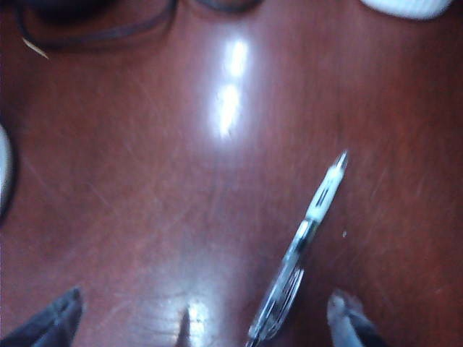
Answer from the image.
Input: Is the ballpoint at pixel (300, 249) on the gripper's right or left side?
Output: Right.
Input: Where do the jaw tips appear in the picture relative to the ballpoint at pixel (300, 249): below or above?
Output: Below.
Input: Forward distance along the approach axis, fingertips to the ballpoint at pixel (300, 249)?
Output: ~4 in.
